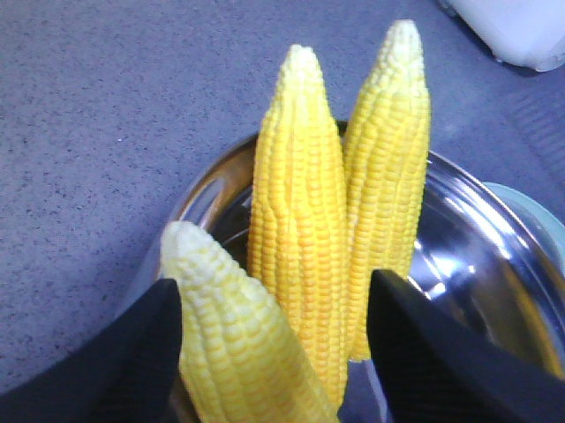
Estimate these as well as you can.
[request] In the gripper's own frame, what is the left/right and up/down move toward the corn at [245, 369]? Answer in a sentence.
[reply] To line the gripper up with the corn at [245, 369] in its own frame, it should move 9 mm left and 38 mm down.
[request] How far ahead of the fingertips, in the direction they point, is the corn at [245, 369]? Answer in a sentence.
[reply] Ignoring sideways offset, the corn at [245, 369] is ahead of the fingertips along the gripper's pointing direction by 15 mm.
